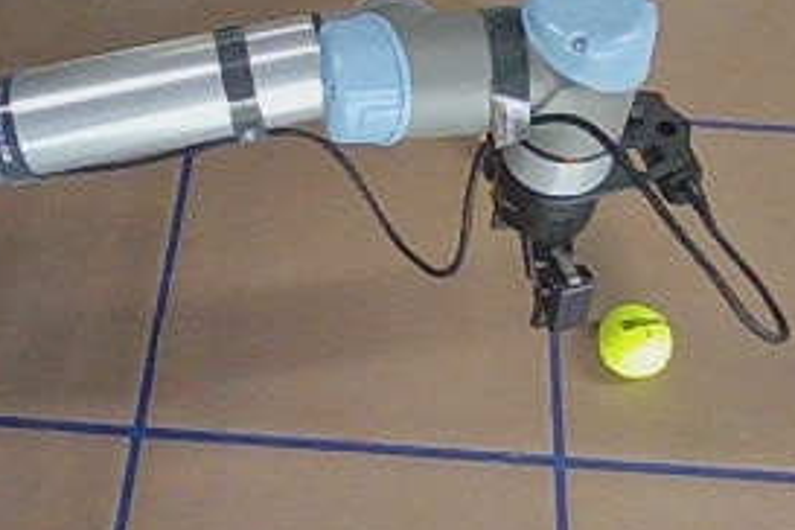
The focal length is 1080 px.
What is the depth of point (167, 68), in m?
0.73
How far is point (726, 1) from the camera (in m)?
1.34
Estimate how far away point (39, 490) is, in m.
0.99
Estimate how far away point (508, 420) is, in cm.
102.8
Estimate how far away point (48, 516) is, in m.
0.98
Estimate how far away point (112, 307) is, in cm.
109.2
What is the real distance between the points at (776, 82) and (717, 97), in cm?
7.6
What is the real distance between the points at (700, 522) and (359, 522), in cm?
30.8
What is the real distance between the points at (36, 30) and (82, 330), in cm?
41.0
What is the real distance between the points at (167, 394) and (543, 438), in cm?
36.2
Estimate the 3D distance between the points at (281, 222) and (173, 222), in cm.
11.6
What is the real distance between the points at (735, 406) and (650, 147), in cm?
42.5
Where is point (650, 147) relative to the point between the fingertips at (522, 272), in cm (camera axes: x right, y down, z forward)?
6.7, -10.3, -12.8
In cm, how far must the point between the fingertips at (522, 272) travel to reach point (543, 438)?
23.8
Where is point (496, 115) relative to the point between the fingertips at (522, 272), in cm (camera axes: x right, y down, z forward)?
-5.6, -12.3, -24.5
